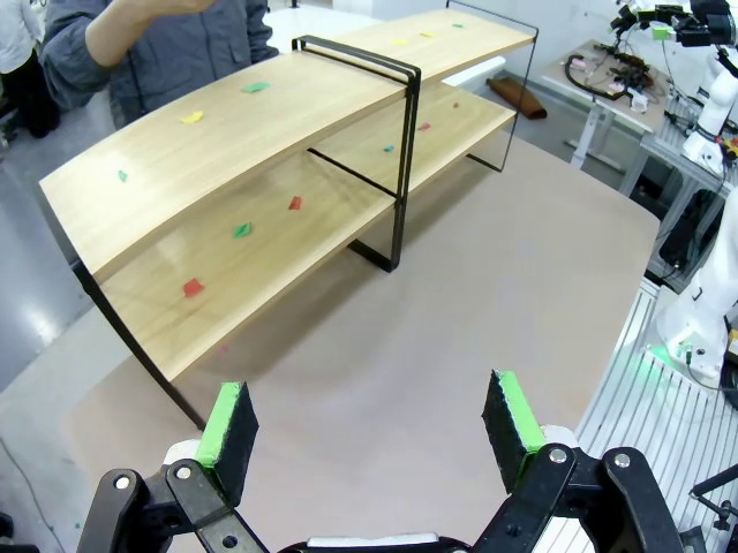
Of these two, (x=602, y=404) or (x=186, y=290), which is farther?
(x=602, y=404)

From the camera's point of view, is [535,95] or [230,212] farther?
[535,95]

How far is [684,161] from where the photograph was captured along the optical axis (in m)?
1.39

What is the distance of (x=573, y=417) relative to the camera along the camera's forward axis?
0.56 metres

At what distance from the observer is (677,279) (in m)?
1.77

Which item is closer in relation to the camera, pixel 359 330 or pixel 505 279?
pixel 359 330

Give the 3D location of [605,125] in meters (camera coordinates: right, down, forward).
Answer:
(1.842, -1.235, 2.763)

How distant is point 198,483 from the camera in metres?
0.08

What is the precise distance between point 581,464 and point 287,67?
1.738 feet

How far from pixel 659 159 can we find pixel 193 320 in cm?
279.9

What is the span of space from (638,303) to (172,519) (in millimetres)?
1059

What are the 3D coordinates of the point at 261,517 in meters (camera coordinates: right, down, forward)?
(-0.138, 0.296, 0.457)

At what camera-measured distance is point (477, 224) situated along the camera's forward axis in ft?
2.64

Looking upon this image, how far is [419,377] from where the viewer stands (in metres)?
0.60

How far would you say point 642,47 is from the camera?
2.01m

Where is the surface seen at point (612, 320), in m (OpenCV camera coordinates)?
(0.440, 0.070, 0.672)

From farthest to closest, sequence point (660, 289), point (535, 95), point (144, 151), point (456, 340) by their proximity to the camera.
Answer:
point (535, 95) → point (660, 289) → point (456, 340) → point (144, 151)

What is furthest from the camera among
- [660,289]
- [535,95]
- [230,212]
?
[535,95]

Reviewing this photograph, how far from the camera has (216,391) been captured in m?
0.56

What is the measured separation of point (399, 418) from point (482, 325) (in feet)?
0.69

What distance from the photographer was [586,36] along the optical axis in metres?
2.56

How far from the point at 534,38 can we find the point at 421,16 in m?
0.21

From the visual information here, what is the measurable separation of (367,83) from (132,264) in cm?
37.8
